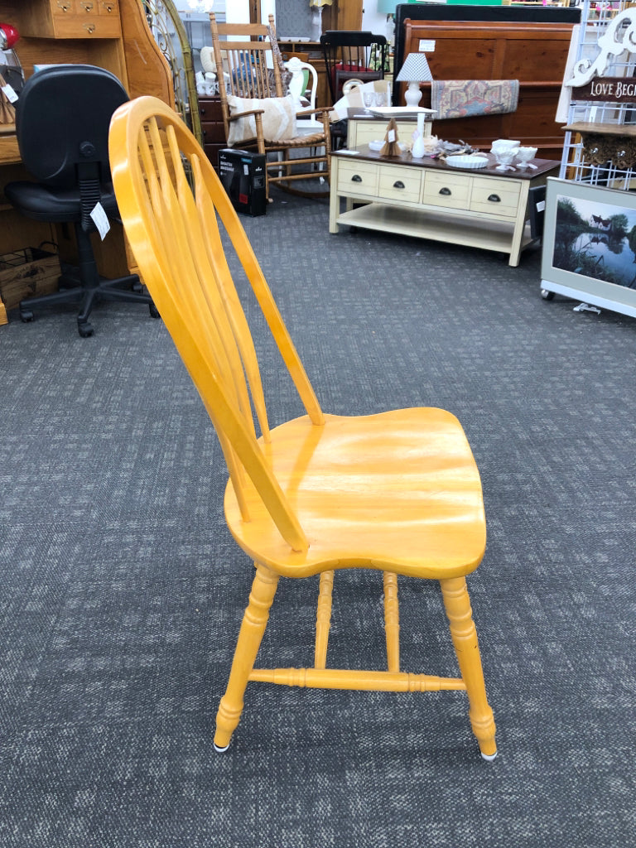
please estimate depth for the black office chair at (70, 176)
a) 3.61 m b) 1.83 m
a) 3.61 m
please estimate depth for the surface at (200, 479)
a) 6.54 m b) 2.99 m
b) 2.99 m
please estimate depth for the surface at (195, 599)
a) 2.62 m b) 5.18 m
a) 2.62 m
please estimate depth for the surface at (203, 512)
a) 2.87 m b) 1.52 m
a) 2.87 m
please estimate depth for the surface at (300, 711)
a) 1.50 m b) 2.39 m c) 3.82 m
b) 2.39 m
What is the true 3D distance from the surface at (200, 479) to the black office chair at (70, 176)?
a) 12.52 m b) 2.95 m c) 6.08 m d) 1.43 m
d) 1.43 m
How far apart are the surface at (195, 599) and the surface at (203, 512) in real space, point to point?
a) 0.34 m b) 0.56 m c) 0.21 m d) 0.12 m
a) 0.34 m
